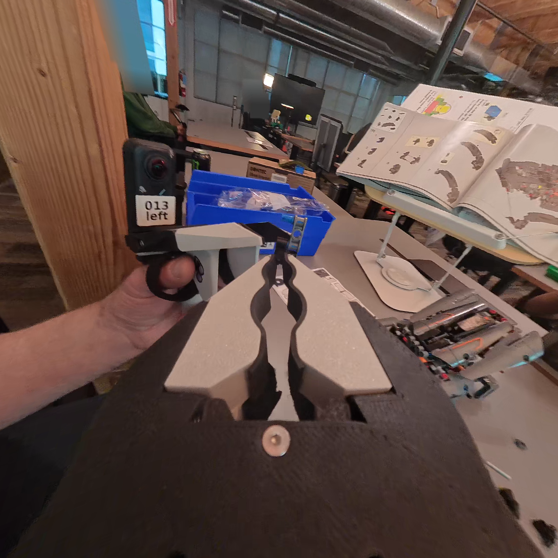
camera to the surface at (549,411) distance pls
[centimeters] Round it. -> I'd estimate 34 cm.
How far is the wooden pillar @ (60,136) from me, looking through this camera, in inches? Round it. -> About 17 in.
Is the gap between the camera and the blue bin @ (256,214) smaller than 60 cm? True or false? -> True.
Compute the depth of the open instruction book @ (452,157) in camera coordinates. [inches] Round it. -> Estimated at 17 in.
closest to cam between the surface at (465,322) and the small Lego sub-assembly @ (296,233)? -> The small Lego sub-assembly @ (296,233), it seems.
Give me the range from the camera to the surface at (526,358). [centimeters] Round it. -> I'd say 28 cm.
